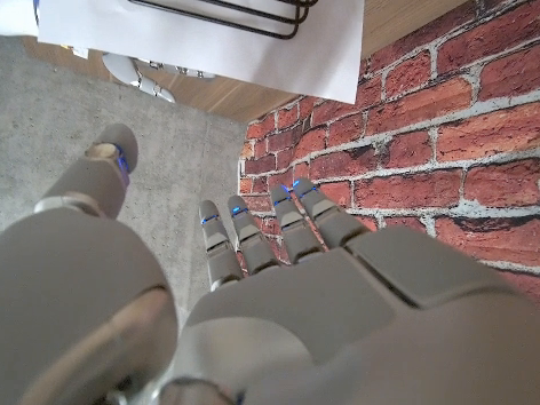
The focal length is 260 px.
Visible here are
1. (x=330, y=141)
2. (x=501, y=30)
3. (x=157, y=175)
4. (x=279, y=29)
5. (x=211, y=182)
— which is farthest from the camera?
(x=211, y=182)

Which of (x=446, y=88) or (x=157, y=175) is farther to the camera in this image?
(x=157, y=175)

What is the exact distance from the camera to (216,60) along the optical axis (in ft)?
0.701

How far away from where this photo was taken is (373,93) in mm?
580

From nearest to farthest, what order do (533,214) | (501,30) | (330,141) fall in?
(533,214), (501,30), (330,141)

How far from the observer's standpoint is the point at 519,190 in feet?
1.255

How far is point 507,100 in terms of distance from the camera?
40.4 centimetres

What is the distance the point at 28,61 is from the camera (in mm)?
682

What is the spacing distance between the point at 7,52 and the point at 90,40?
841 millimetres

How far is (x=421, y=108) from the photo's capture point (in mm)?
494

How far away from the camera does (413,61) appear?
51.5 cm

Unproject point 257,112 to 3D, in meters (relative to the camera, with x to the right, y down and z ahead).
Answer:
(-0.049, -0.294, 0.923)

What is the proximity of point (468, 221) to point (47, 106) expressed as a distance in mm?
1049

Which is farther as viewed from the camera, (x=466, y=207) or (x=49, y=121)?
(x=49, y=121)

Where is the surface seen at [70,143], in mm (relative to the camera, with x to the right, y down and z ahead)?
(-624, -170, 727)

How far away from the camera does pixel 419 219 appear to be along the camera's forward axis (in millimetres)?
482

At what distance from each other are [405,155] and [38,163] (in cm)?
95.1

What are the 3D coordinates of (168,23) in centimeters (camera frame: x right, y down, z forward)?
(-8.2, -13.2, 19.8)

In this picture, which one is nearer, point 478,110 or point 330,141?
point 478,110

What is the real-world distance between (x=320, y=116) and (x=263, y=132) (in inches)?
11.62

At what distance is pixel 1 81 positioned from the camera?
0.650 m

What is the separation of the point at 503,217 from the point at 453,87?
0.202m

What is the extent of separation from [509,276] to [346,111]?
0.401 meters
